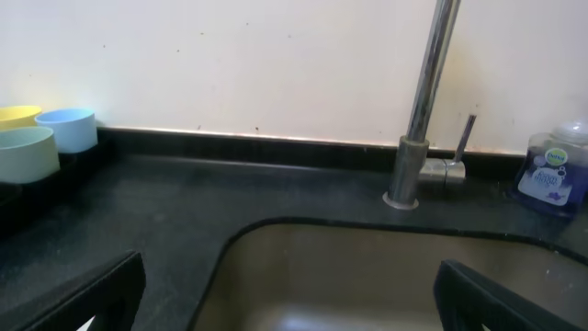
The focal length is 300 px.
Which of these is closer to the viewer: the faucet @ 425,101 or the point at 415,33? -> the faucet @ 425,101
I need to know: is the point at 517,187 over 100 centimeters from the camera? -> no
dist the point at 97,224 to the blue soap bottle @ 555,175? Report lengths in centimetres. -> 59.2 centimeters
Distance of the faucet @ 425,101 relative to the point at 140,267? Report lengths in centimetres. -> 35.0 centimeters
What's the length of the vector from the point at 517,187 to the point at 415,33? Report lengths in centimetres. -> 27.7 centimeters
